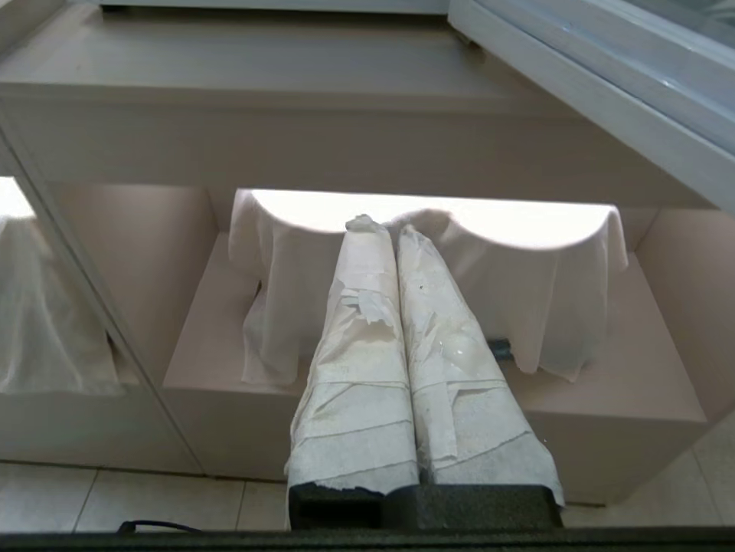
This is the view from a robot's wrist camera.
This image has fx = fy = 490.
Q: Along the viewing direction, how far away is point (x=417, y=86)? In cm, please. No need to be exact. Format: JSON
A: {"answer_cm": 38}
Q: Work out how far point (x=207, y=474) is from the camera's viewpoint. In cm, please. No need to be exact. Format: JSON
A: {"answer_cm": 102}
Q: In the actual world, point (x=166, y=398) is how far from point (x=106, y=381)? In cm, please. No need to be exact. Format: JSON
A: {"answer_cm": 9}
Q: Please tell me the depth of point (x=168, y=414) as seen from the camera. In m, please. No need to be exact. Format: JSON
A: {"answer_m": 0.82}
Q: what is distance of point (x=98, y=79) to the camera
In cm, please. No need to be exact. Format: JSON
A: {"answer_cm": 38}
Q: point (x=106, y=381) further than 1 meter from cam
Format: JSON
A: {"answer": false}
